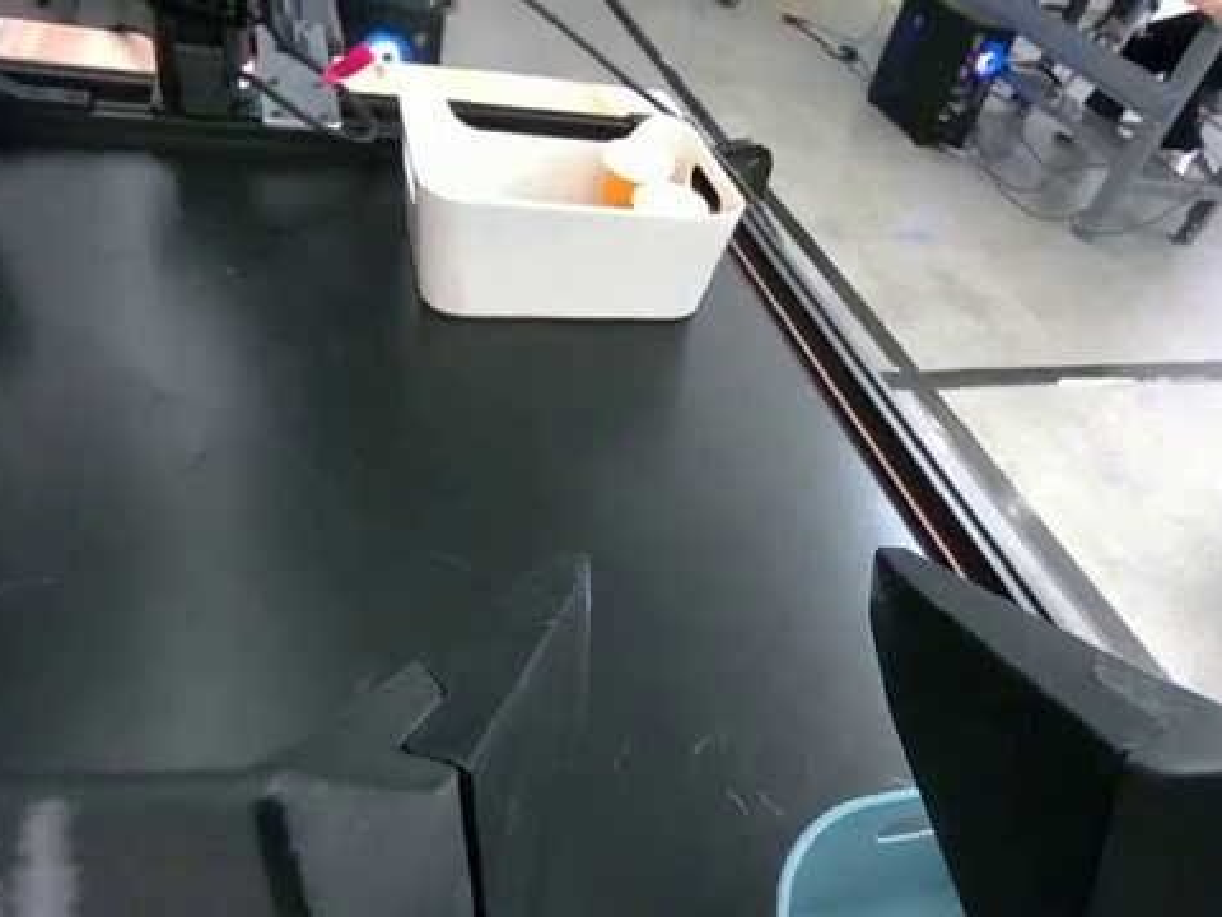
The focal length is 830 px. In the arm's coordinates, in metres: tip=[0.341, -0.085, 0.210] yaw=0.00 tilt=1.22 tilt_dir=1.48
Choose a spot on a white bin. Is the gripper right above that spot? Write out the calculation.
White bin: at (530, 253)
Where the gripper would land: below the picture
Offset right in the picture: about -0.055 m
Offset up in the picture: about 0.355 m
Picture right, in the arm's axes = (cos(yaw), sin(yaw)) = (cos(0.00), sin(0.00)) = (1.000, 0.000)
Picture up, in the arm's axes = (-sin(yaw), cos(yaw)) = (0.000, 1.000)
Move = offset right * picture right + offset up * picture up = -0.055 * (1.000, 0.000) + 0.355 * (0.000, 1.000) = (-0.055, 0.355) m
Target = tip + move = (0.341, -0.085) + (-0.055, 0.355) = (0.286, 0.270) m
Length of the move = sqrt((-0.055)^2 + 0.355^2) = 0.359 m
Lined up (within 0.02 m)? 0.359 >= 0.02, so no
